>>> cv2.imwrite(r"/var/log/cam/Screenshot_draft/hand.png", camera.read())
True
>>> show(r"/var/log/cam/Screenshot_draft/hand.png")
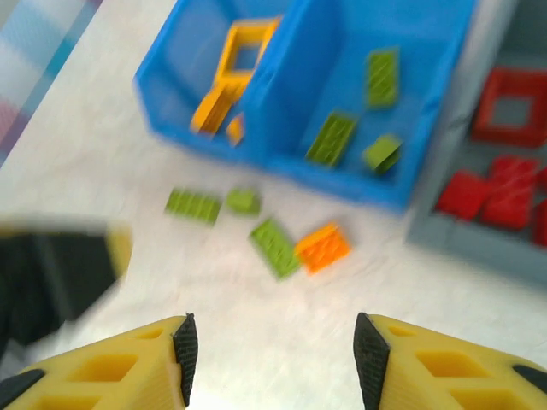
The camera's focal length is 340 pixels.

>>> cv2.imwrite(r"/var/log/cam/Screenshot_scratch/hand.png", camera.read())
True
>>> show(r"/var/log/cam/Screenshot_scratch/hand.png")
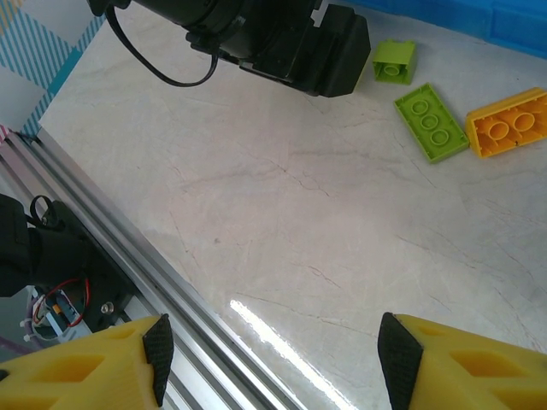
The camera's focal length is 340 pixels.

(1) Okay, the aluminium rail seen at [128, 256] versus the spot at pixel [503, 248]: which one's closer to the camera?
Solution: The spot at pixel [503, 248].
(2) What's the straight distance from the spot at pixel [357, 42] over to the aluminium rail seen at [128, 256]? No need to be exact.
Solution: ~32 cm.
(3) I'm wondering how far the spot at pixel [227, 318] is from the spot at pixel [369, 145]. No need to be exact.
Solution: ~21 cm.
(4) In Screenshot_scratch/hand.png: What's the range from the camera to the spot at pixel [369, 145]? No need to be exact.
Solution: ~30 cm.
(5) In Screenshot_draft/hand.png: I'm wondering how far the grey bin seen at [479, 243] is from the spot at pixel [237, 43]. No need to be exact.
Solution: ~38 cm.
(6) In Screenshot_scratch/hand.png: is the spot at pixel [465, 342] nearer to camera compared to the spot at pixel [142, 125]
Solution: Yep.
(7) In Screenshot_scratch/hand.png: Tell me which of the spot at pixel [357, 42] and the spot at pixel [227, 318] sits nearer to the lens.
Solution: The spot at pixel [357, 42].
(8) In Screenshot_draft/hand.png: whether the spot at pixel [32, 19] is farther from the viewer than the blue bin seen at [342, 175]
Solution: Yep.
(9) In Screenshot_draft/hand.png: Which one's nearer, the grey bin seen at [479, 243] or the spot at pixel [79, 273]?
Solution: The spot at pixel [79, 273].
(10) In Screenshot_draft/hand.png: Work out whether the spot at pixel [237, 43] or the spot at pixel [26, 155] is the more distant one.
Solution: The spot at pixel [26, 155].
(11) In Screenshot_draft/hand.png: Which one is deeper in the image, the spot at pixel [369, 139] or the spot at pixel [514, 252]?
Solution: The spot at pixel [369, 139].
